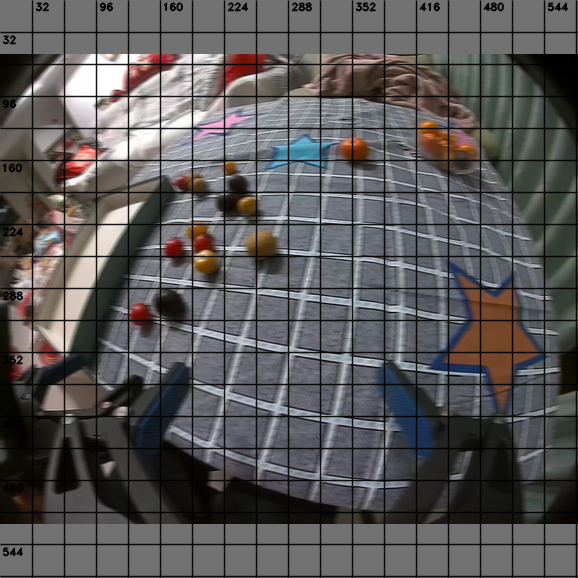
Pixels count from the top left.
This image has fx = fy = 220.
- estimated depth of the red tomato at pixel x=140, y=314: 7.1 inches
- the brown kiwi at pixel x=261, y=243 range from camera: 7.2 inches
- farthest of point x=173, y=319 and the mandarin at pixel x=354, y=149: the mandarin at pixel x=354, y=149
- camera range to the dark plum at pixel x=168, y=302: 7.0 inches
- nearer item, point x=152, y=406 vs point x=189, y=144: point x=152, y=406
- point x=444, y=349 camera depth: 5.3 inches
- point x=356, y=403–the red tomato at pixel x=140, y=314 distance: 7.9 inches
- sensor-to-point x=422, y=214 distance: 7.5 inches
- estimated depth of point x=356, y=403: 5.2 inches
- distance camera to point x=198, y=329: 7.1 inches
